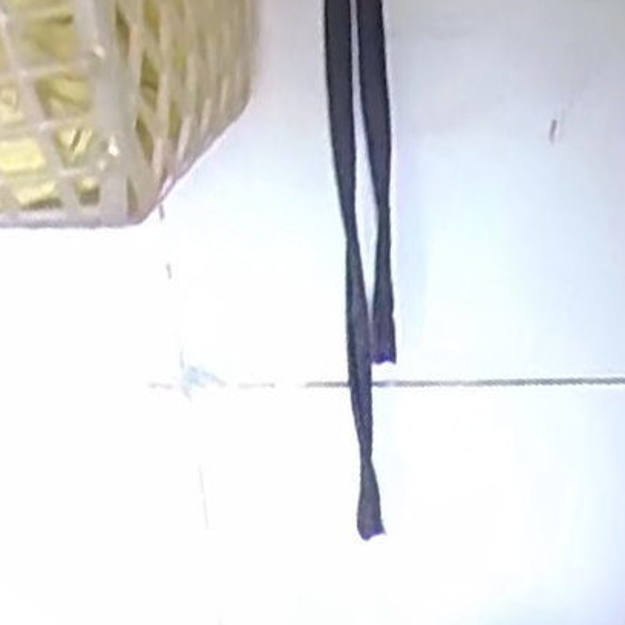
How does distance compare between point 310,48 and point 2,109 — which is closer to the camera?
point 2,109

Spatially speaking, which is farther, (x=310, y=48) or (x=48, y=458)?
(x=48, y=458)

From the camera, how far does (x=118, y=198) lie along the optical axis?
0.26 m

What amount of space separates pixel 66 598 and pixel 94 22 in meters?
0.29

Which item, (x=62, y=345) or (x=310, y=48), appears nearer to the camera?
(x=310, y=48)

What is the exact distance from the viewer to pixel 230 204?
397 millimetres

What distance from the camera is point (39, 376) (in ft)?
1.43

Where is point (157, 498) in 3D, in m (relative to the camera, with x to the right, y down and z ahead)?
(-0.057, 0.069, 0.445)

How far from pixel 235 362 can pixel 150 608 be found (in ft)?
0.37

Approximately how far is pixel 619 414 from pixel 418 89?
129mm

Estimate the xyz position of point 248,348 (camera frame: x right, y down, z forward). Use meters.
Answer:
(-0.022, 0.013, 0.420)

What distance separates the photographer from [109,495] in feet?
1.47

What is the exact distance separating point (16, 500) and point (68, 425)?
41 mm

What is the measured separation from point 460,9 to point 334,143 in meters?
0.06

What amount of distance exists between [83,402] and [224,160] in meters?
0.11

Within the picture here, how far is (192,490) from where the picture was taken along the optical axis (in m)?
0.44

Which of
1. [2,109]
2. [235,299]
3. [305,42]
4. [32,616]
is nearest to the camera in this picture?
[2,109]

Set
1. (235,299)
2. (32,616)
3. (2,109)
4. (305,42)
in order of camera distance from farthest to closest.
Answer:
1. (32,616)
2. (235,299)
3. (305,42)
4. (2,109)

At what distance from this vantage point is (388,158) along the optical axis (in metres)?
0.37

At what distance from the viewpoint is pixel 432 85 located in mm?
393

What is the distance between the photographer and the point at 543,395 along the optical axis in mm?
410

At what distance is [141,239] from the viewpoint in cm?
41.0

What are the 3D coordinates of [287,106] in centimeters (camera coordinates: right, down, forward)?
(-0.7, -6.2, 37.1)
